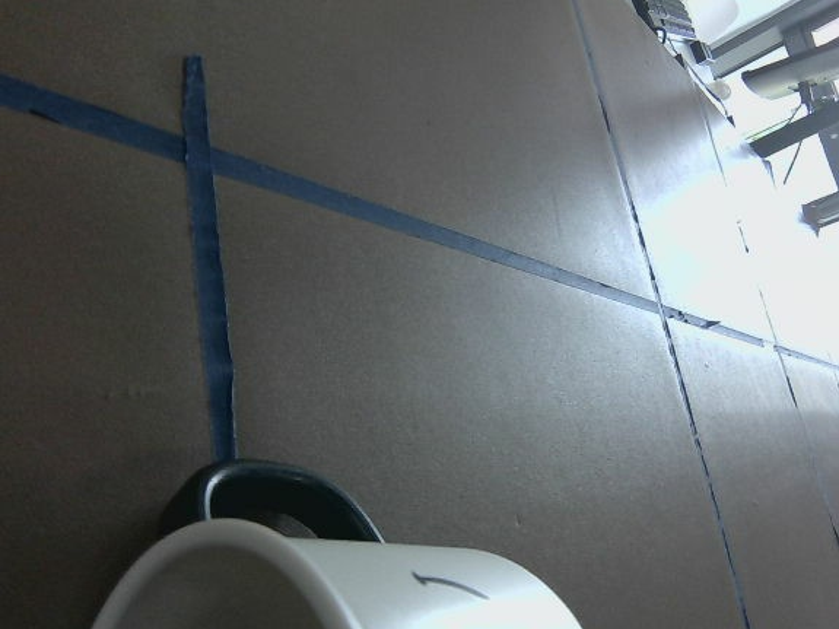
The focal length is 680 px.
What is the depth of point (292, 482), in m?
0.20
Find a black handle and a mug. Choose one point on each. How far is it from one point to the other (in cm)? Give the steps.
Black handle: pixel (238, 488), depth ≈ 18.5 cm
Mug: pixel (231, 604), depth ≈ 14.0 cm
Difference across the image ≈ 2.0 cm
Depth difference = 18.5 - 14.0 = 4.5 cm
Total distance = sqrt(difference across the image^2 + depth difference^2) = sqrt(2.0^2 + 4.5^2) = 4.9 cm
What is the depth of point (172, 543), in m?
0.14
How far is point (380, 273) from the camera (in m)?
0.28
